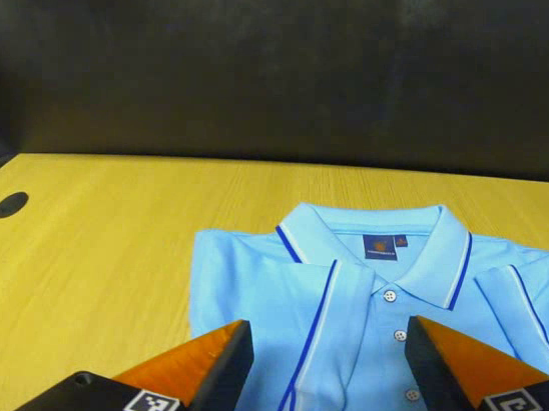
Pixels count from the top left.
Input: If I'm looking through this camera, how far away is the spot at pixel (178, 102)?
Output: approx. 30.8 cm
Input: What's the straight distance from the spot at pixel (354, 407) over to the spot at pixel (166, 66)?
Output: approx. 34.1 cm
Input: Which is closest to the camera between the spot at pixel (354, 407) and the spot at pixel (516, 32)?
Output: the spot at pixel (354, 407)
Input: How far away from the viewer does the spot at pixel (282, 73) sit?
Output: approx. 27.8 cm
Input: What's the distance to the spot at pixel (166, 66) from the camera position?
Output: approx. 27.7 cm
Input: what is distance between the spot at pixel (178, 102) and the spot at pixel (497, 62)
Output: approx. 33.2 cm
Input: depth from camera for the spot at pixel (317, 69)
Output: approx. 27.1 cm
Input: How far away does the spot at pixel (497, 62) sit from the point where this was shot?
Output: approx. 23.3 cm
